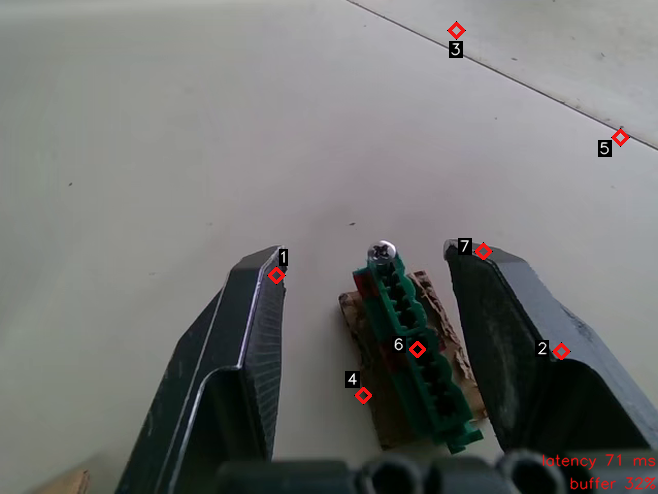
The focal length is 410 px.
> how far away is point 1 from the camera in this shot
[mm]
101 millimetres
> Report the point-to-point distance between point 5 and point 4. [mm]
146 millimetres
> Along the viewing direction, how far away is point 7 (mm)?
93 millimetres
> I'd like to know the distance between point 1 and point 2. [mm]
63 millimetres
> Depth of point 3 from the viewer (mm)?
196 millimetres
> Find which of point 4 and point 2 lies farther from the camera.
Point 4
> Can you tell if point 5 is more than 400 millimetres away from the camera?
Nope
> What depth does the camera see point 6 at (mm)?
100 millimetres
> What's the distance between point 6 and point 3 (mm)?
168 millimetres
